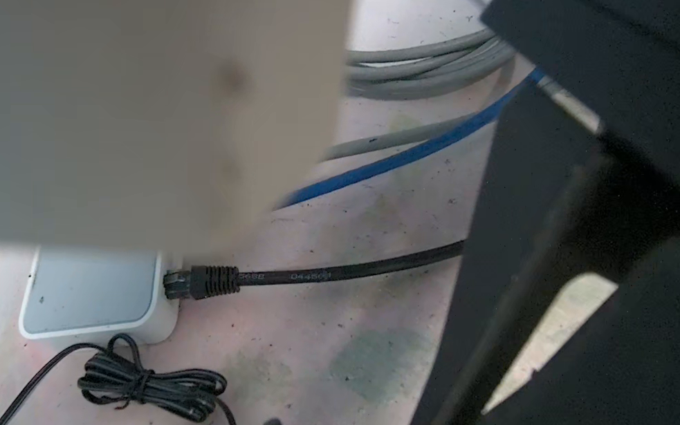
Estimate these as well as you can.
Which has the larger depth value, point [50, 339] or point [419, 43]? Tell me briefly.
The farther one is point [419, 43].
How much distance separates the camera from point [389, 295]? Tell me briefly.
It's 220 mm away.
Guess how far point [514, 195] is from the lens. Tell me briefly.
Estimated at 72 mm.
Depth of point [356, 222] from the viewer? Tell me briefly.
244 mm from the camera.
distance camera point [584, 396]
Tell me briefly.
Roughly 56 mm.
